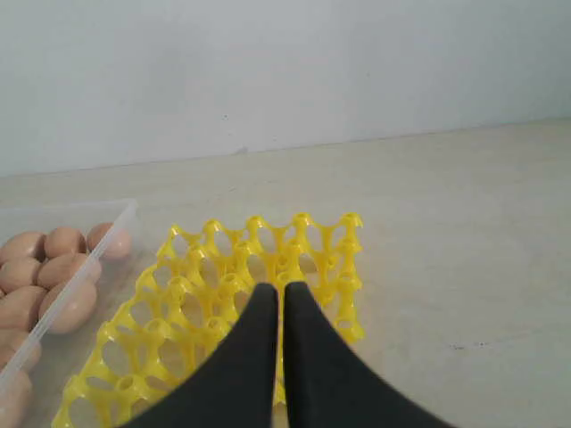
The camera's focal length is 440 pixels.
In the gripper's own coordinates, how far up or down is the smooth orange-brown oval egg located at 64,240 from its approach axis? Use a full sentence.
The up/down move of the end effector in its own frame that lines it up with the smooth orange-brown oval egg located at 64,240 is 14.9 centimetres down.

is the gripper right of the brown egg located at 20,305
yes

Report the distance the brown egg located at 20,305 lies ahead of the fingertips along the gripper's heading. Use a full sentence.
Moving straight along its axis, the tool tip reaches the level of the brown egg located at 20,305 after 24.0 centimetres.

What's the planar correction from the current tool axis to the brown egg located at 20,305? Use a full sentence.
The alignment correction needed for the brown egg located at 20,305 in the gripper frame is 23.3 centimetres left and 16.0 centimetres down.

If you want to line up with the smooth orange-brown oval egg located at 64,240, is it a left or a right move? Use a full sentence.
Relative to the gripper, the smooth orange-brown oval egg located at 64,240 is on the left.

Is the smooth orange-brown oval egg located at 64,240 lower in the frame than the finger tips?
No.

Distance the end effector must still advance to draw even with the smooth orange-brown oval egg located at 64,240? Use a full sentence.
Counting only the direction the gripper points, the smooth orange-brown oval egg located at 64,240 is ahead of the jaw tips by 34.9 centimetres.

